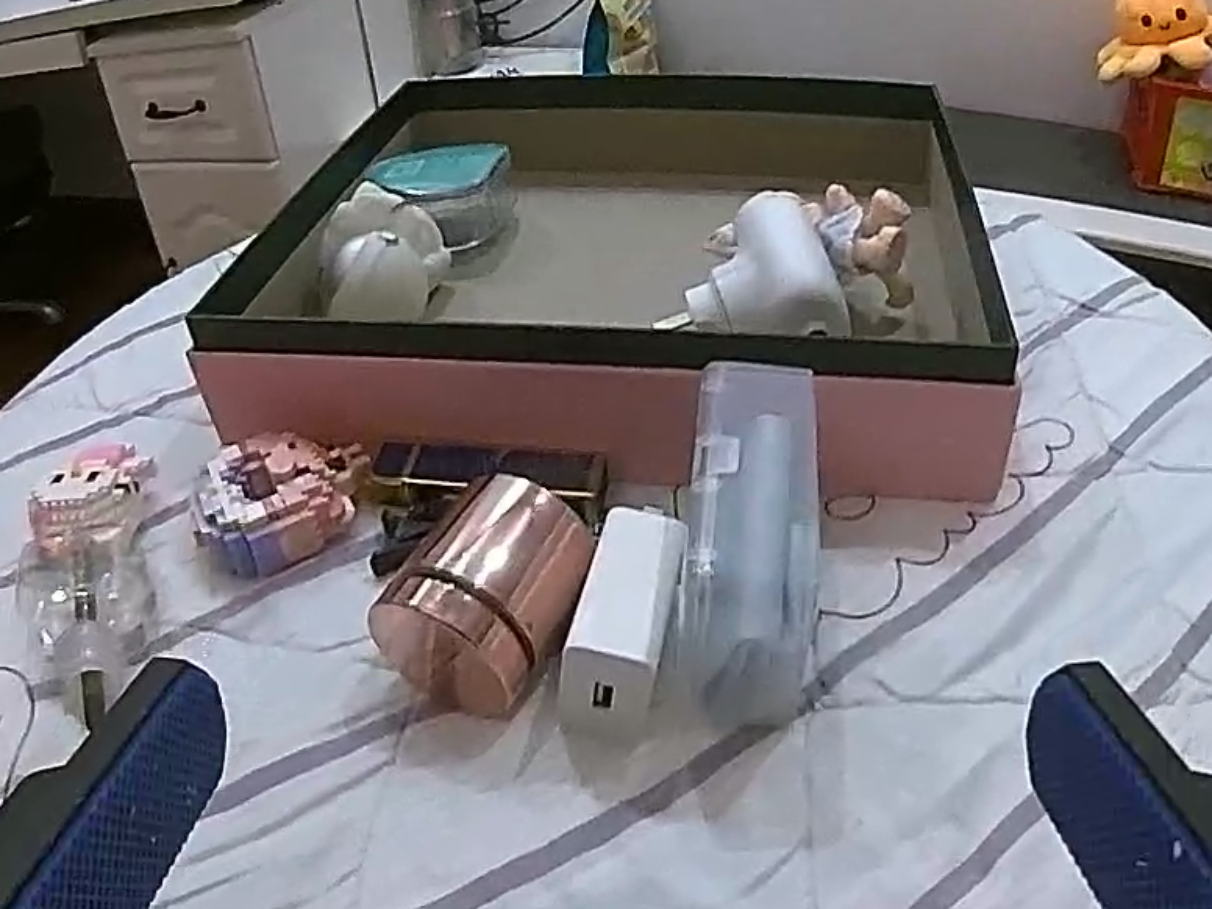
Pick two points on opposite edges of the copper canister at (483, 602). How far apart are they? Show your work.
Physical span ≈ 6.5 cm
Endpoints: (420, 689), (559, 498)
Apparent span = √((559 - 420)² + (689 - 498)²) = 236 px
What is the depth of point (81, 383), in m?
0.39
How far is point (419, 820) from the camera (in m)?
0.23
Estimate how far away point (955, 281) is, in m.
0.38
